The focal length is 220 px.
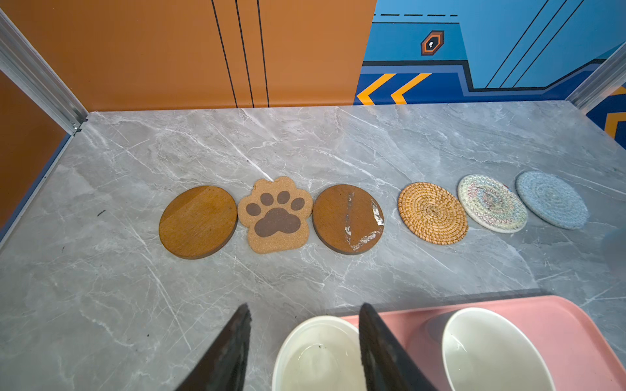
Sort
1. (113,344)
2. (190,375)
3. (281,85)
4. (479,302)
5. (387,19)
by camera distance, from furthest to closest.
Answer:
(281,85)
(387,19)
(479,302)
(113,344)
(190,375)

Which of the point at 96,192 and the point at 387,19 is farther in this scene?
the point at 387,19

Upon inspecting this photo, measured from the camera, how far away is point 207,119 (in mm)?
457

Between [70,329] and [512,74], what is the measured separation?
0.90m

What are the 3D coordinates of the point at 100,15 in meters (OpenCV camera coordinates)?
(-0.333, -0.270, 0.357)

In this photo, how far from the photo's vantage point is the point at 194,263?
30.1cm

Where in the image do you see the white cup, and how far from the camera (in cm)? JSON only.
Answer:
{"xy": [315, 358], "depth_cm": 24.4}

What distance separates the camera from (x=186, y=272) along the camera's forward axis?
0.967 ft

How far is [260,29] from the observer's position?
15.56 inches

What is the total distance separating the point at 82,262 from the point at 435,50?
2.272ft

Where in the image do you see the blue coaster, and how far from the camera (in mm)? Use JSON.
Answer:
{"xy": [552, 199], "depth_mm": 374}

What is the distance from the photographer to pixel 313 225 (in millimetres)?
333

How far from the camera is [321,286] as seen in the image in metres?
0.29

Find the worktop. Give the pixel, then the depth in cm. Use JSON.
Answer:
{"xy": [305, 142], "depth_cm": 43.3}

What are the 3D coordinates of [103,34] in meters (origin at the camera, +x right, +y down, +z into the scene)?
(-0.347, -0.254, 0.377)

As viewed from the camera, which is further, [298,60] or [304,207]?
[298,60]

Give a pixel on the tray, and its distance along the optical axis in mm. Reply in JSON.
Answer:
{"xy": [558, 325], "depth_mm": 275}

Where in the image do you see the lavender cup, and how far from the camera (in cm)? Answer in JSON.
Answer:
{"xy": [491, 352], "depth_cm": 21.8}

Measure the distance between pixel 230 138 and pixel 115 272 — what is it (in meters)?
0.27

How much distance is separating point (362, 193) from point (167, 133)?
15.21 inches

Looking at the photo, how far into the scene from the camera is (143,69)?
428 mm

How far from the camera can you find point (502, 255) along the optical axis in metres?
0.32

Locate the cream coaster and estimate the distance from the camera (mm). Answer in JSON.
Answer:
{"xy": [492, 203], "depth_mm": 364}
